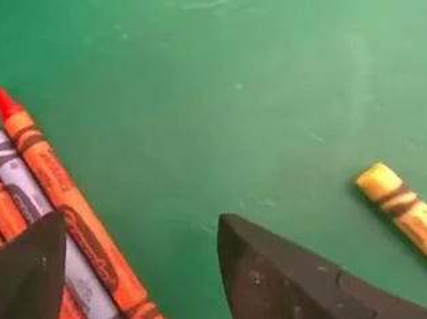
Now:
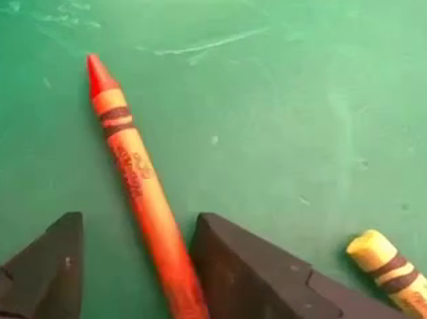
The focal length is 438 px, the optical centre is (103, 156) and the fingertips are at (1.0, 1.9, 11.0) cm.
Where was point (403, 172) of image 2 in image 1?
[413, 110]
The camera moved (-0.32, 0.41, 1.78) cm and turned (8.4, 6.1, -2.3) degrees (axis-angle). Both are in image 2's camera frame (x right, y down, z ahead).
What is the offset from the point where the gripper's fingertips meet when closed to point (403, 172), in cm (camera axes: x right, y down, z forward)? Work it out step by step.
Same point in image 1: (413, 110)
Lens distortion: small
Corrected for the turn = (413, 110) rotated by (-8.4, -6.1, 2.3) degrees = (347, 186)
Shift in x = 347 − 403 = -56 px
Pixels from centre = 347 − 103 = 244 px
Depth = (focal length × move right − pixels from centre × move ahead) ÷ shift = (438 × (-0.32) − 244 × 1.78) ÷ (-56) = (-140.16 − 434.32) ÷ (-56) = -574.48 ÷ (-56) = 10.3 cm
Right of the camera = (x − centre x) × depth ÷ focal length = (403 − 103) × 10.3 ÷ 438 = 7.1 cm
Down from the camera = (y − centre y) × depth ÷ focal length = (172 − 156) × 10.3 ÷ 438 = 0.4 cm
From the fingertips = (right, down, depth) − fingertips = (7.1, 0.4, 10.3) − (1.0, 1.9, 11.0) = (6.1, -1.5, -0.7) cm
Between the fingers? no
